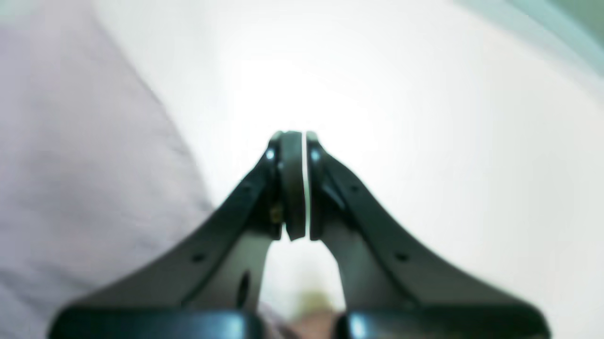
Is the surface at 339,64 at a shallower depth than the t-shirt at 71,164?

No.

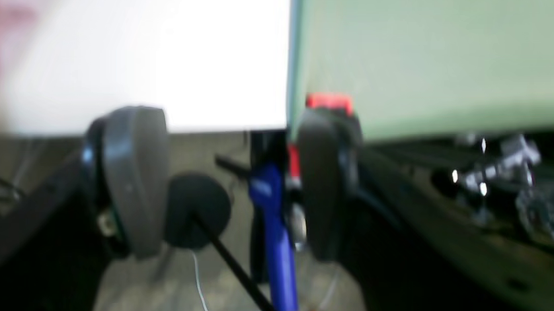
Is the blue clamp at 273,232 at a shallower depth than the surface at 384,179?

No.

